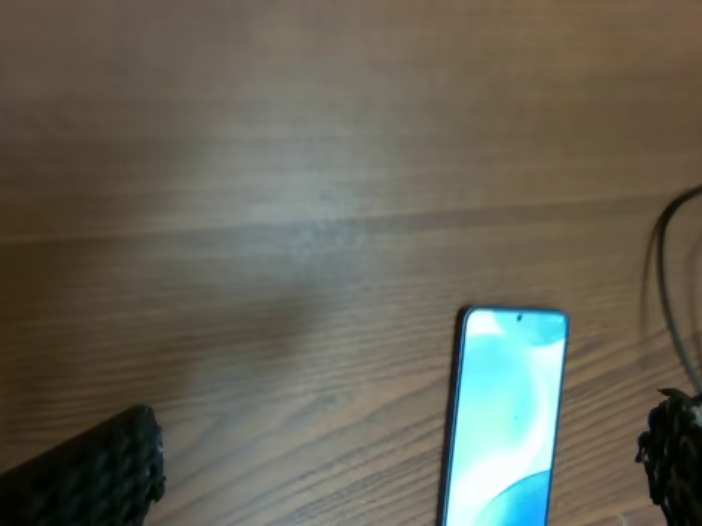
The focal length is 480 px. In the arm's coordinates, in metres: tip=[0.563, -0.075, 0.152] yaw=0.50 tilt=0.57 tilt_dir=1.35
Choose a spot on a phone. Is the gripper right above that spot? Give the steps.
Phone: at (508, 370)
Where the gripper would land: (268, 320)
Gap right in the picture ≈ 0.137 m
Gap up in the picture ≈ -0.035 m
Picture right, in the arm's axes = (cos(yaw), sin(yaw)) = (cos(0.50), sin(0.50)) = (0.878, 0.479)
Picture up, in the arm's axes = (-sin(yaw), cos(yaw)) = (-0.479, 0.878)
Move = gap right * picture right + gap up * picture up = 0.137 * (0.878, 0.479) + (-0.035) * (-0.479, 0.878) = (0.137, 0.035) m
Target = tip + move = (0.563, -0.075) + (0.137, 0.035) = (0.700, -0.040) m
Length of the move = sqrt(0.137^2 + 0.035^2) = 0.141 m
Lined up (within 0.02 m)? 0.141 >= 0.02, so no
